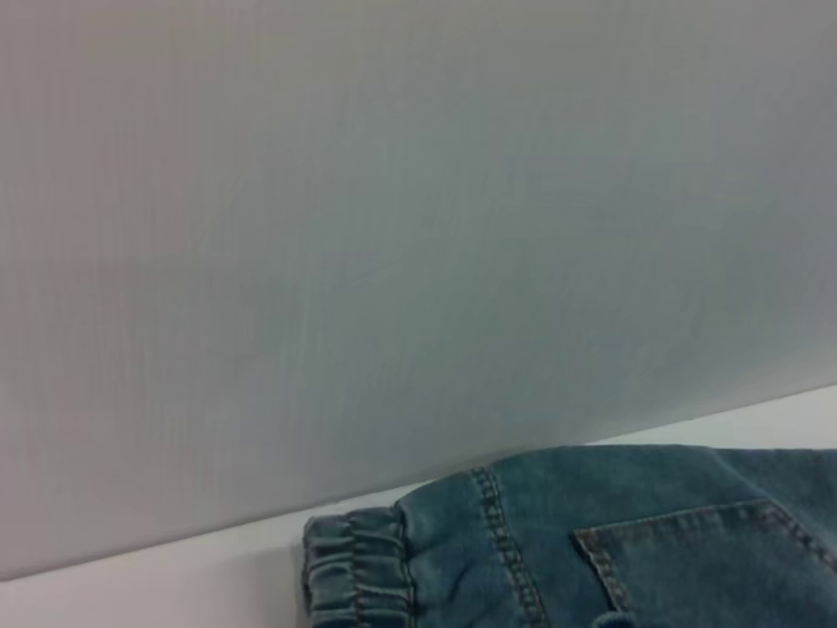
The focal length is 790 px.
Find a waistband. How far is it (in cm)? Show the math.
Pixel: (360, 569)
Edges: (302, 567), (407, 567)
Size in pixels = 407 - 302 = 105 px
True size ≈ 4.6 cm
Depth = focal length * true size / size in pixels = 790 * 4.6 / 105 = 34.6 cm
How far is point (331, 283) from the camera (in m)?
0.294
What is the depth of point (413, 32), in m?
0.236
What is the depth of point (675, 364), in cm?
42.3
